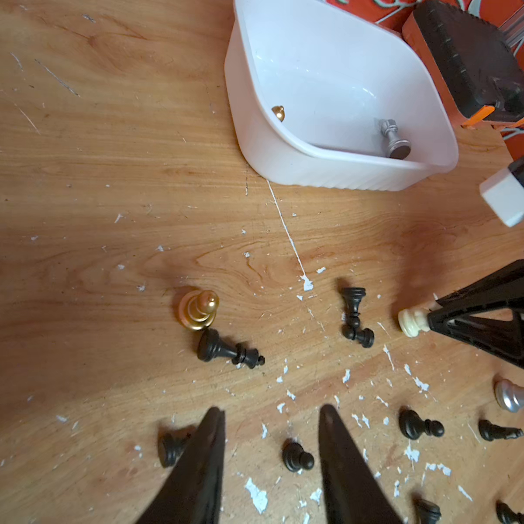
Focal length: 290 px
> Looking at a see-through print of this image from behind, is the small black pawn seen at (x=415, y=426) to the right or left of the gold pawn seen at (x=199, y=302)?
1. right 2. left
2
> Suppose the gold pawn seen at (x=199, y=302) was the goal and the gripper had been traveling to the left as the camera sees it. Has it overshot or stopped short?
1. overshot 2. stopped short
2
